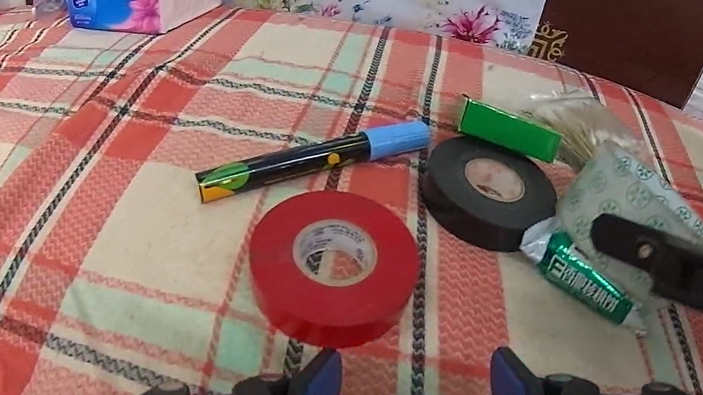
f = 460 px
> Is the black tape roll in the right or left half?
Right
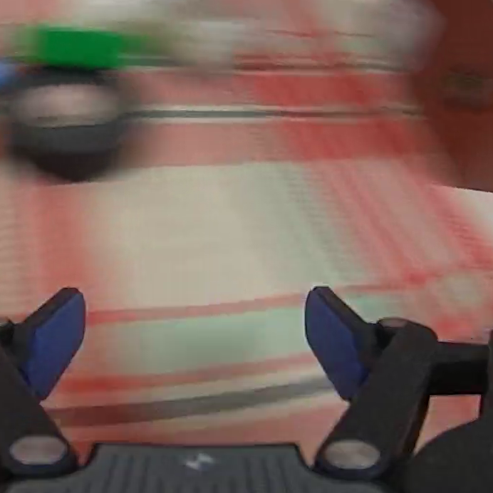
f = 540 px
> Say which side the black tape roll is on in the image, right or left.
Left
